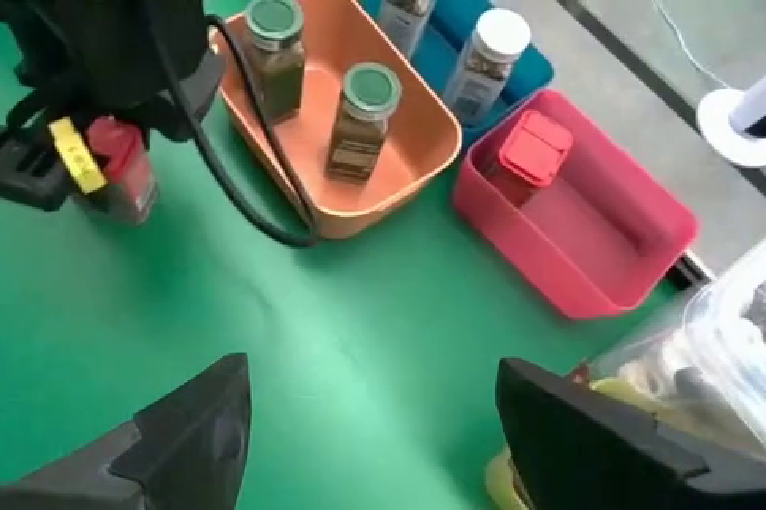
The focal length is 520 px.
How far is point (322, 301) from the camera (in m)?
0.446
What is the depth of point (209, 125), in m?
0.488
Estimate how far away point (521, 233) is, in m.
0.446
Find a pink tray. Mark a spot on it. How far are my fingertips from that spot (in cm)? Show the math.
Where the fingertips would meet: at (380, 378), depth ≈ 10.9 cm
Pink tray: at (595, 238), depth ≈ 50.3 cm
Ahead = object depth - fingertip depth = 50.3 - 10.9 = 39.4 cm
Right of the fingertips ≈ 25.0 cm
Down from the fingertips ≈ -7.0 cm
Straight-line distance = √(ahead² + right² + down²) = √(39.4² + 25.0² + (-7.0)²) = 47.2 cm
